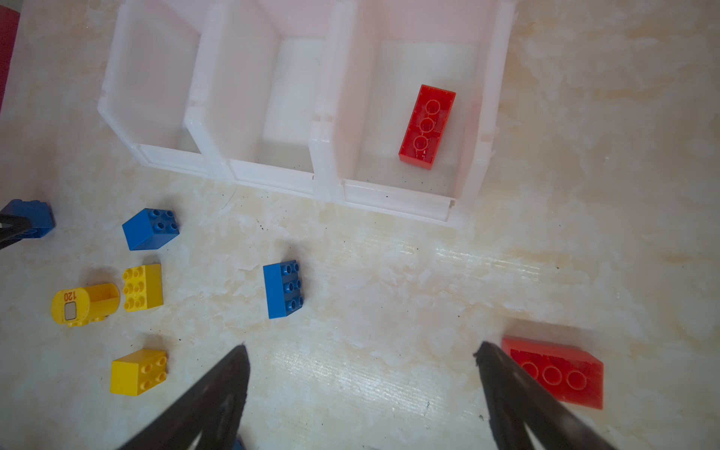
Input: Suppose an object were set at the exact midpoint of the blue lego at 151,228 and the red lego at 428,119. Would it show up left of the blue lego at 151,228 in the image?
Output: no
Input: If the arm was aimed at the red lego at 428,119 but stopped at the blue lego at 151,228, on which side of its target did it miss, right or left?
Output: left
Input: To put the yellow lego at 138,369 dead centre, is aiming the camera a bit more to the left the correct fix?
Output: yes
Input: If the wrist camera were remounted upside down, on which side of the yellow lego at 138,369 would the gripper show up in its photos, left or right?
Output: left
